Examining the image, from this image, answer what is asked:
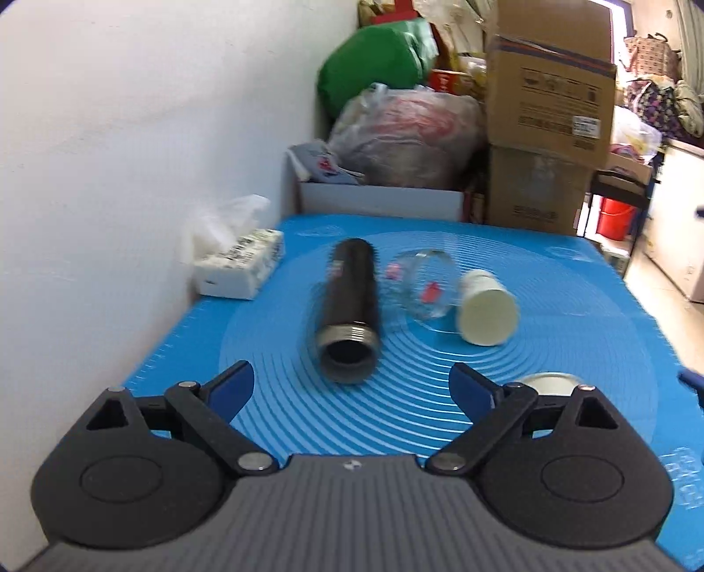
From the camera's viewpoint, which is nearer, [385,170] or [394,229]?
[394,229]

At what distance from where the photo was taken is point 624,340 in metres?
0.323

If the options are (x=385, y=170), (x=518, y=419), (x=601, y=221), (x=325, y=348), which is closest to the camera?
(x=518, y=419)

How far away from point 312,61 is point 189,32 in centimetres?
49.0

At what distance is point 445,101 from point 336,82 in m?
0.294

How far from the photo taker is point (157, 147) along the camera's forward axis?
331mm

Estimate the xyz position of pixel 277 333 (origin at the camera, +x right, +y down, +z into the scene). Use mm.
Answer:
(-89, 54, 374)

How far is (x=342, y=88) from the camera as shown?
76.0cm

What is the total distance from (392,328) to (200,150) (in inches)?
14.51

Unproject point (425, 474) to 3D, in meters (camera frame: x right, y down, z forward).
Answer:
(0.014, 0.037, 0.056)

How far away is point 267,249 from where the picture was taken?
1.522ft

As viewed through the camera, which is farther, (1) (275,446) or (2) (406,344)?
(2) (406,344)

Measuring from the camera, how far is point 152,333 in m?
0.364

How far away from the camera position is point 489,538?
0.038m

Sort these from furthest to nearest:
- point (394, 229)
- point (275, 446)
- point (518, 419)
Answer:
point (394, 229) > point (275, 446) > point (518, 419)

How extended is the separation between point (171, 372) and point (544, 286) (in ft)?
1.696

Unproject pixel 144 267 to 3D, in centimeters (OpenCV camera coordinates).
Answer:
(-25.7, -2.4, 34.4)

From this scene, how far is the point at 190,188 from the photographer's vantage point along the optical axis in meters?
0.410

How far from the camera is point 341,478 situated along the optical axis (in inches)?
2.17

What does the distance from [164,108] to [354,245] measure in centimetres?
31.4

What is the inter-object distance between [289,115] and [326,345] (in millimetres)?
599

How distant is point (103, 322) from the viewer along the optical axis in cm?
28.3

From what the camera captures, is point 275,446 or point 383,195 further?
point 383,195
